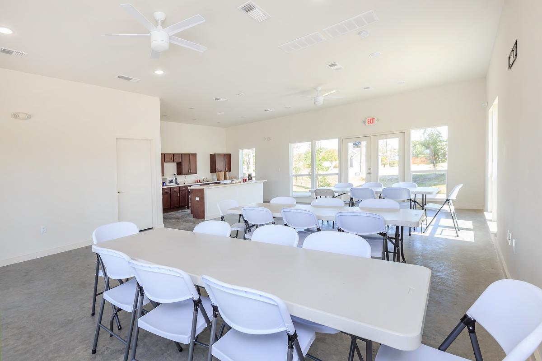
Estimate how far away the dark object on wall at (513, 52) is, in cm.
272.1
